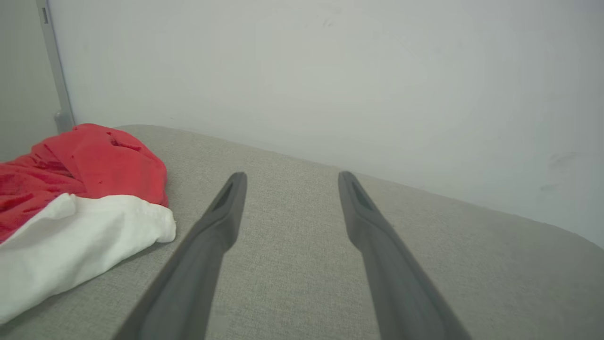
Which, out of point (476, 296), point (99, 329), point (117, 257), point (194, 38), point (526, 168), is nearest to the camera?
point (99, 329)

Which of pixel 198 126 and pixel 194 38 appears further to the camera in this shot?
pixel 198 126

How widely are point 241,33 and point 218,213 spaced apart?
59.4cm

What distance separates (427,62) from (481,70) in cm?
13.2

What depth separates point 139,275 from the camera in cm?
21.4

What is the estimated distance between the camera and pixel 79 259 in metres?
0.192

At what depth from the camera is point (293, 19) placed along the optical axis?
533mm

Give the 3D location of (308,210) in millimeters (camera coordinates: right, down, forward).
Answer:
(13, 70, 338)

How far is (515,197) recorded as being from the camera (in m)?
0.687

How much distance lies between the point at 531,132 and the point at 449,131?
0.219 metres

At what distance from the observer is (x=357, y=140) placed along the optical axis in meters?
0.657

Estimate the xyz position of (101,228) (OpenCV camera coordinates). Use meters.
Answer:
(-0.185, 0.062, 0.210)

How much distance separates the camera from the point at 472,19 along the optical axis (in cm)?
49.2

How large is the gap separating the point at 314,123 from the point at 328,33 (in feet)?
0.732

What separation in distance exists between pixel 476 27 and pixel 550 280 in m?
0.512

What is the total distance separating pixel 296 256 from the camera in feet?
0.874

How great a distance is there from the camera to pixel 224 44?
576mm

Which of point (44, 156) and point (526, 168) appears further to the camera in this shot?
point (526, 168)

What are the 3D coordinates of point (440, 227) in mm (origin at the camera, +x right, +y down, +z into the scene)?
(229, 107, 371)

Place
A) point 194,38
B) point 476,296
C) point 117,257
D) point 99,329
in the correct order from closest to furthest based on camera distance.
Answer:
1. point 99,329
2. point 117,257
3. point 476,296
4. point 194,38

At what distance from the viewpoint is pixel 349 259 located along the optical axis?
0.279m

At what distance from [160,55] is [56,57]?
1.084 ft

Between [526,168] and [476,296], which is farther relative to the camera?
[526,168]
